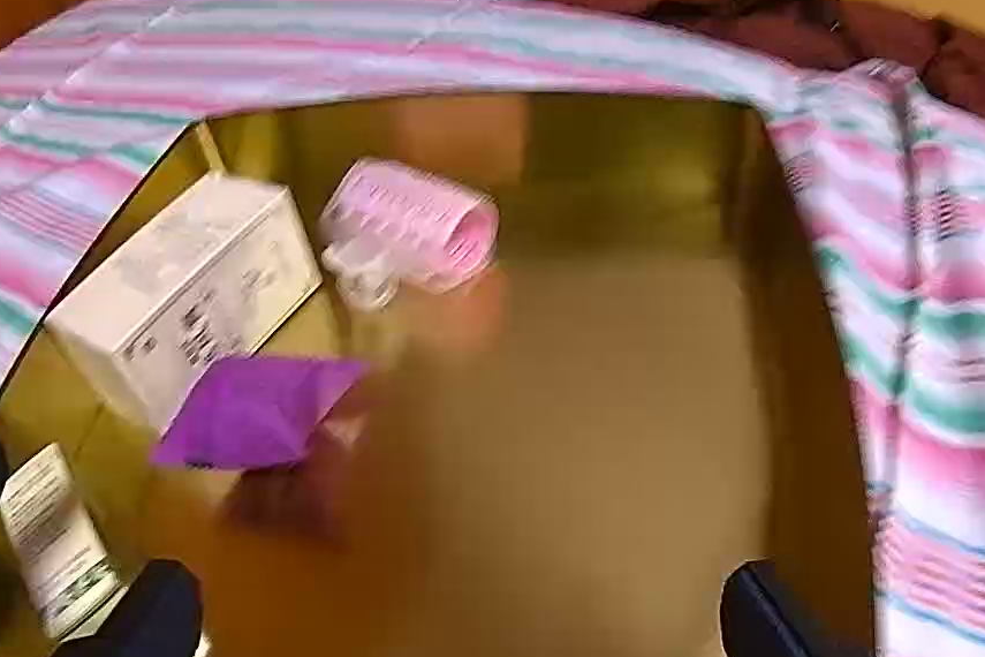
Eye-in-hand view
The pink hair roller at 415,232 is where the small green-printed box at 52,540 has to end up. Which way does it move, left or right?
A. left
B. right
B.
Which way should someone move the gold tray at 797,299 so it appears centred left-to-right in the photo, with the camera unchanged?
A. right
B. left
B.
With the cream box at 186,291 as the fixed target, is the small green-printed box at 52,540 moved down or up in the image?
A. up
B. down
A.
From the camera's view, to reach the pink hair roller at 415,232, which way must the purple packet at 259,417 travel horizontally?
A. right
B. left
A.
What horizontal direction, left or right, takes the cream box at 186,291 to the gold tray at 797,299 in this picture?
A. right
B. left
A.
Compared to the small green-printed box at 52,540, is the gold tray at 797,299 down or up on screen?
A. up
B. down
A.
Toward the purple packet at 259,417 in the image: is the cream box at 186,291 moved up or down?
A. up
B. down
B.
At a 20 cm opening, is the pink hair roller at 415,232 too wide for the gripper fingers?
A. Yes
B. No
B.
